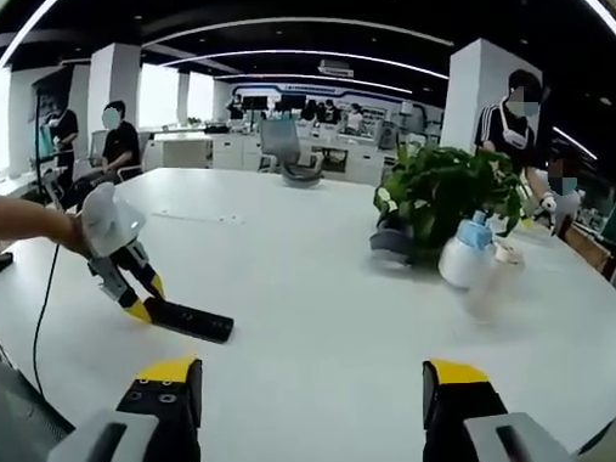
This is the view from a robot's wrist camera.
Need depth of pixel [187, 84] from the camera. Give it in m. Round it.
approximately 4.91 m
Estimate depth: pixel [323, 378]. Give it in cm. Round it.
approximately 30 cm
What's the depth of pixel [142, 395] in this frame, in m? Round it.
approximately 0.07 m
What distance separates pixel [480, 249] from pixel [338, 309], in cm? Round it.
approximately 31 cm
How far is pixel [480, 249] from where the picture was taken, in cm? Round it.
approximately 43 cm
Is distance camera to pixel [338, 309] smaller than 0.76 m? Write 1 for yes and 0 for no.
1
